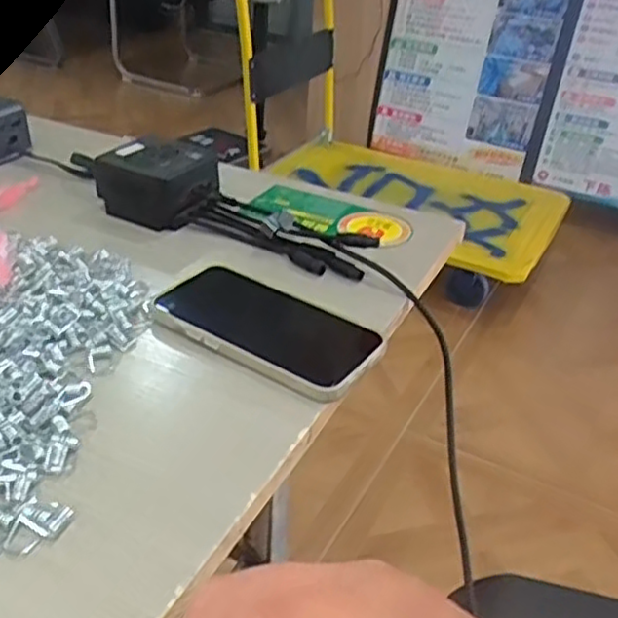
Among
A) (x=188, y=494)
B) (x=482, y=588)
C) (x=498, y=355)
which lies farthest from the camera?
(x=498, y=355)

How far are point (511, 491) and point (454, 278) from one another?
26.46 inches

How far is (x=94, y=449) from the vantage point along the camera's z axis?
1.188ft

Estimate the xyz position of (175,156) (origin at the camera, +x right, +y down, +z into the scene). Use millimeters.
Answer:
(-109, -125, 578)

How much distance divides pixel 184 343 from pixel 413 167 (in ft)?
5.565

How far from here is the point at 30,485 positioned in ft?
1.099

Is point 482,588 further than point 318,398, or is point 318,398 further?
point 482,588

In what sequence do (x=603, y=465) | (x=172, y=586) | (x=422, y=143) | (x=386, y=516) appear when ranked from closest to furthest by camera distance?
(x=172, y=586) → (x=386, y=516) → (x=603, y=465) → (x=422, y=143)

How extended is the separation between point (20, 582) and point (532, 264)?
1.615 metres

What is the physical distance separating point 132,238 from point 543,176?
77.85 inches

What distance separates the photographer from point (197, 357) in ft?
1.403

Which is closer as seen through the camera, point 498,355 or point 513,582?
point 513,582

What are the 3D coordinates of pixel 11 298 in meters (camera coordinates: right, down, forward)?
(-0.191, -0.007, 0.450)

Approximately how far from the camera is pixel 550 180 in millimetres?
2255

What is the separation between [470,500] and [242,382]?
893 millimetres

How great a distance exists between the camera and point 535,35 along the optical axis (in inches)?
87.20

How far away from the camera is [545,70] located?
7.114 ft

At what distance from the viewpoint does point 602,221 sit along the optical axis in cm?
212.4

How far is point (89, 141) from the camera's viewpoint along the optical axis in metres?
0.733

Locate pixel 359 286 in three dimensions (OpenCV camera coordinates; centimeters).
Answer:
(3.6, -1.7, 50.9)

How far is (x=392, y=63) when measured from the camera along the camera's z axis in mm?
2424

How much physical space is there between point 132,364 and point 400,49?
2.197 m

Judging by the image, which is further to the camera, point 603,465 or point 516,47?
point 516,47
